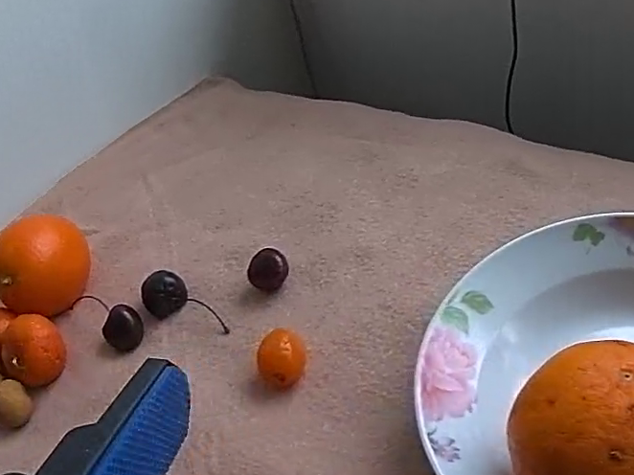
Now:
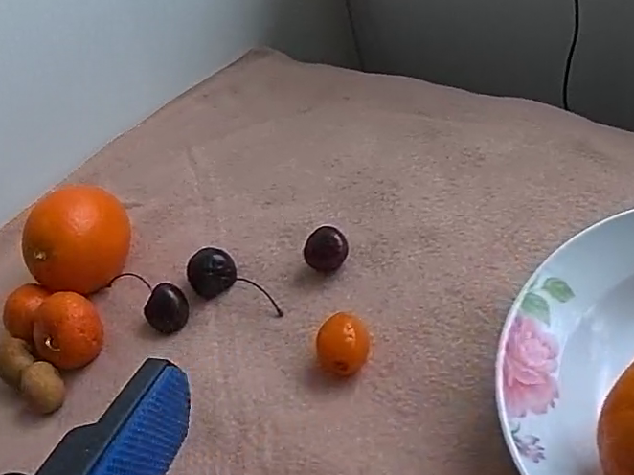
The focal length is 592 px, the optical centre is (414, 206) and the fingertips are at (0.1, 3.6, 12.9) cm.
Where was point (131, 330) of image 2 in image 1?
[92, 349]
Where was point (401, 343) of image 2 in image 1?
[336, 355]
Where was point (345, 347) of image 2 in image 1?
[282, 361]
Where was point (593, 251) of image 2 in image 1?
[513, 265]
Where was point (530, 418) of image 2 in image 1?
[446, 421]
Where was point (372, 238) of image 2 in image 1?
[311, 259]
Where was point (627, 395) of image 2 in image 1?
[531, 399]
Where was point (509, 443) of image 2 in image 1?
[426, 445]
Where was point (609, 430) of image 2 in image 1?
[516, 432]
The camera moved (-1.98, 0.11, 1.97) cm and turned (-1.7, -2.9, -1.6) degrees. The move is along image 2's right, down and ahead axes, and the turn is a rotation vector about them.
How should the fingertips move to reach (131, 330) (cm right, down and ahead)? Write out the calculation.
Match in image 1: (92, 349)
Lens distortion: too large to triangulate
Depth ≈ 29.1 cm
Right of the camera ≈ -15.4 cm
Down from the camera ≈ 6.8 cm
Offset = (right, down, depth) - fingertips = (-15.4, 6.8, 29.1) - (0.1, 3.6, 12.9) = (-15.5, 3.2, 16.2) cm
If I closed now, would that point be between the fingertips? no
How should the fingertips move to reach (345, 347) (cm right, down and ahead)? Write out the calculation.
Match in image 1: (282, 361)
Lens distortion: too large to triangulate
Depth ≈ 24.7 cm
Right of the camera ≈ -3.0 cm
Down from the camera ≈ 6.0 cm
Offset = (right, down, depth) - fingertips = (-3.0, 6.0, 24.7) - (0.1, 3.6, 12.9) = (-3.1, 2.4, 11.8) cm
If I closed now, would that point be between the fingertips? no
